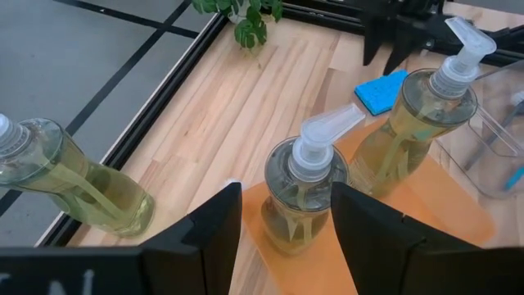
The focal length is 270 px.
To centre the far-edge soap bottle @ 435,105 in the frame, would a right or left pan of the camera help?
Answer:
right
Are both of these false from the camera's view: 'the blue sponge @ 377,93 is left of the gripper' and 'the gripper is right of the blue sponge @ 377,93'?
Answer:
yes
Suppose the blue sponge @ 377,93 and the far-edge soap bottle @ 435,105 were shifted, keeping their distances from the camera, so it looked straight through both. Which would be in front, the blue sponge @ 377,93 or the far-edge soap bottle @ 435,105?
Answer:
the far-edge soap bottle
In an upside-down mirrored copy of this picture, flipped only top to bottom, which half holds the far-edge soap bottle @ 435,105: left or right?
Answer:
right
